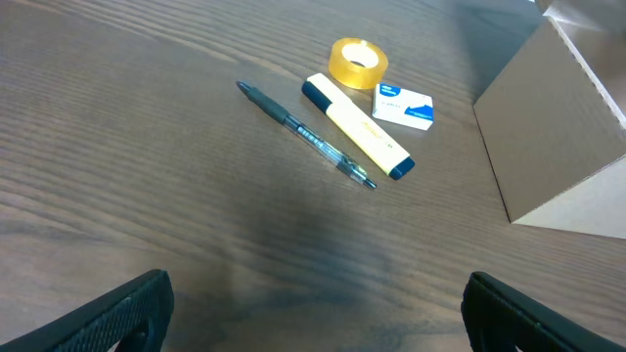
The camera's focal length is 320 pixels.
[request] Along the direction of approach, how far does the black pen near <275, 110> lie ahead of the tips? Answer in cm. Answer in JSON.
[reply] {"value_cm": 18.1}
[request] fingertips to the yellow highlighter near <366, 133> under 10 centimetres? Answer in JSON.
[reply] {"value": false}
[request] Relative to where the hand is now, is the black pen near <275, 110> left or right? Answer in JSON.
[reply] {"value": "left"}
